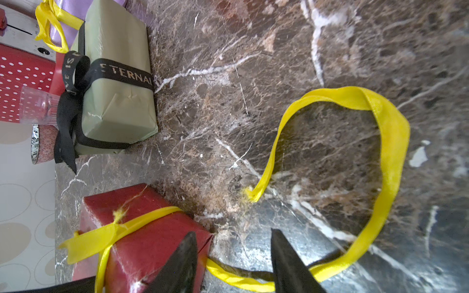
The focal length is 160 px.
Input: Say whether the arm needs to shift left or right to align with the dark red box at (140,253).
A) left
B) right
Output: A
Input: From where this photo was taken, how far away is the dark red box at (140,253)?
A) 0.03 meters
B) 0.06 meters
C) 0.13 meters
Output: C
Input: How far do the fingertips need to slide left or right to match up with the black ribbon at (105,68)?
A) left 0.15 meters
B) right 0.15 meters
Output: A
Input: What is the lateral distance, with direction, from the gripper tips to the olive green paper-wrapped box at (118,114)?
A) left 0.13 meters
B) right 0.13 meters
Output: A
Input: Is the yellow ribbon at (51,14) left or right of the robot hand?
A) left
B) right
Output: A
